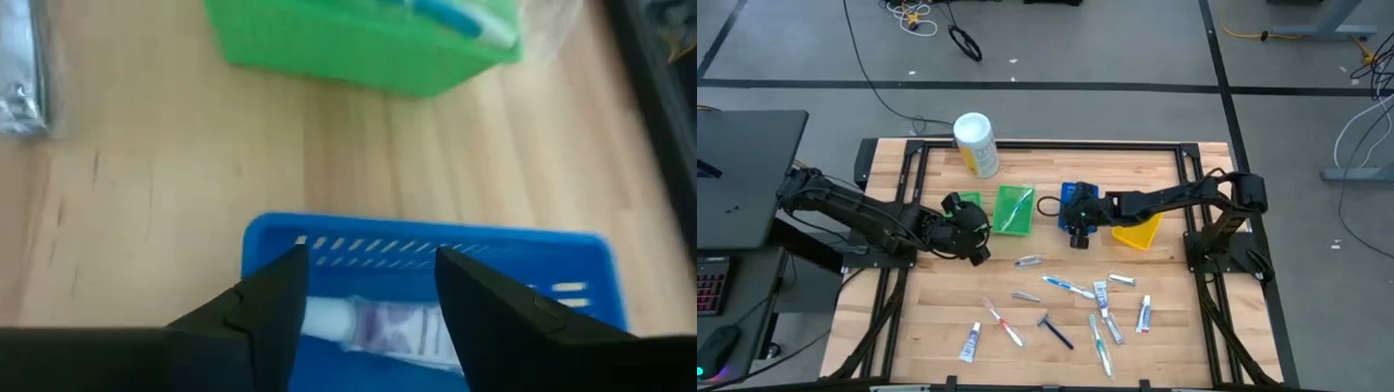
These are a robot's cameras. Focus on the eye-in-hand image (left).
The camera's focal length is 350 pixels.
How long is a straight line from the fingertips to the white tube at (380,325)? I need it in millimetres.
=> around 52mm
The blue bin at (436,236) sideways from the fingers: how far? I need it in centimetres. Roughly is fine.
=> right: 2cm
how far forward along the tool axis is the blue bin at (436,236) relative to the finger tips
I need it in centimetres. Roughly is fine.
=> around 2cm
